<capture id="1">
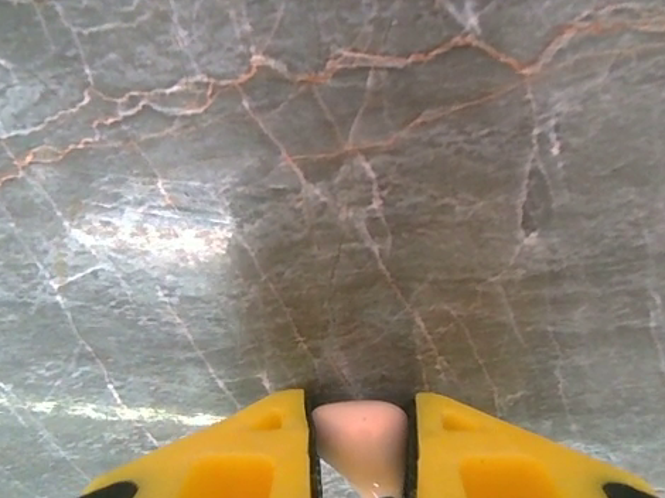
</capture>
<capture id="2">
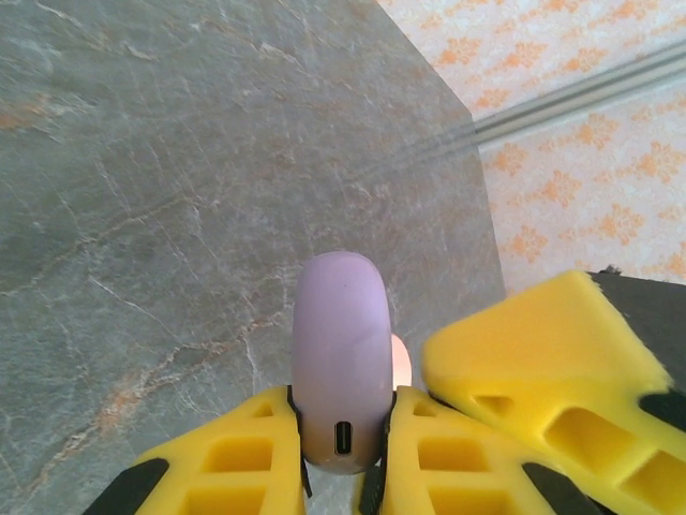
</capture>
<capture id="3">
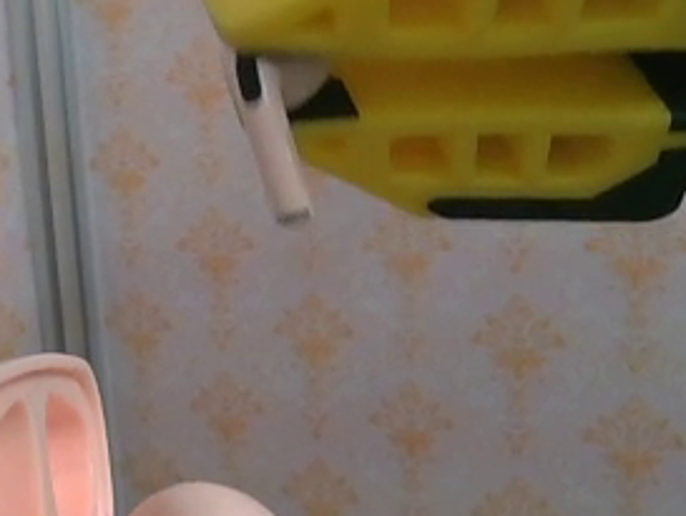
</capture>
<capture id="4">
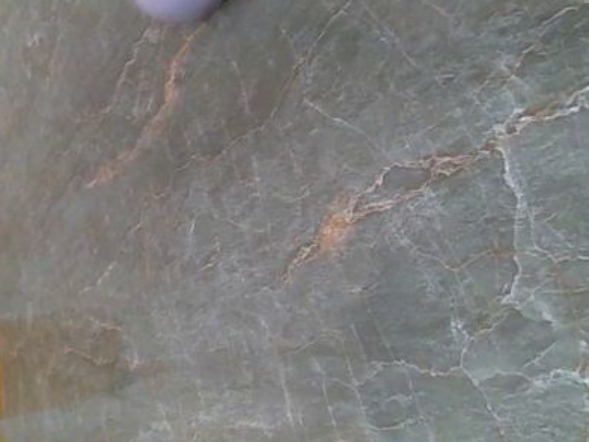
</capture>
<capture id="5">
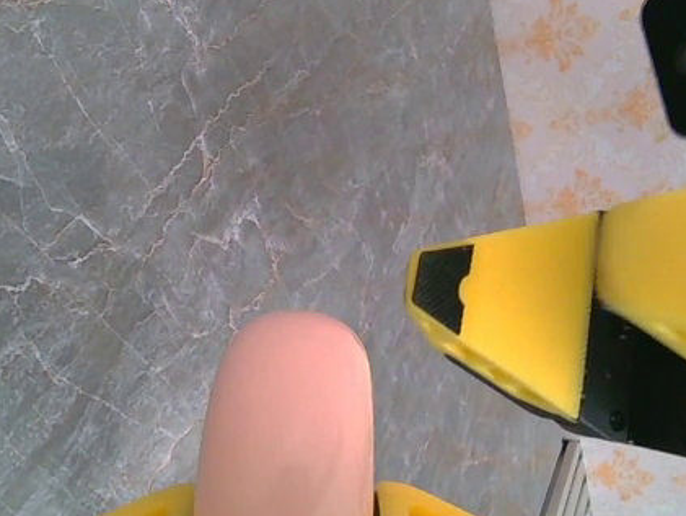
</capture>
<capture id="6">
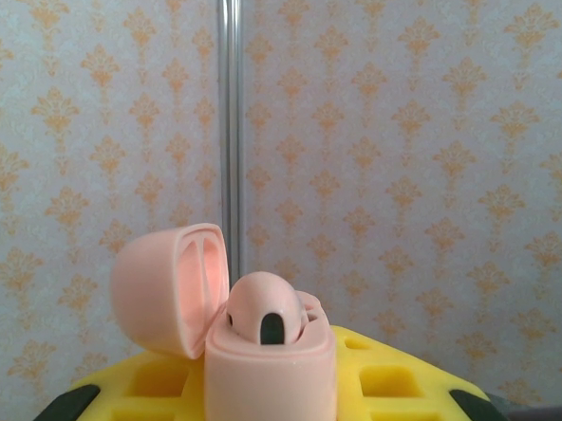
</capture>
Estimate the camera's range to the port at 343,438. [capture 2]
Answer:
3.2 in
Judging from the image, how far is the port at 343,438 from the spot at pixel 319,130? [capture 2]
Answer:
9.2 in
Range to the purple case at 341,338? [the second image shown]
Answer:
3.1 in
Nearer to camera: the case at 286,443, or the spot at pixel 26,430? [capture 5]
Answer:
The case at 286,443
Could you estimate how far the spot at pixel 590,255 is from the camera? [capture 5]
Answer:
7.1 in
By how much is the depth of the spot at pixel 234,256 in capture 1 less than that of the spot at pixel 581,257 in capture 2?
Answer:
20.8 in
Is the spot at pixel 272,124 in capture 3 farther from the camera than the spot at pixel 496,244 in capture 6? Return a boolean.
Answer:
False
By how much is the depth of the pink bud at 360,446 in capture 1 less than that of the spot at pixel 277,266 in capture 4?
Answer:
4.9 in
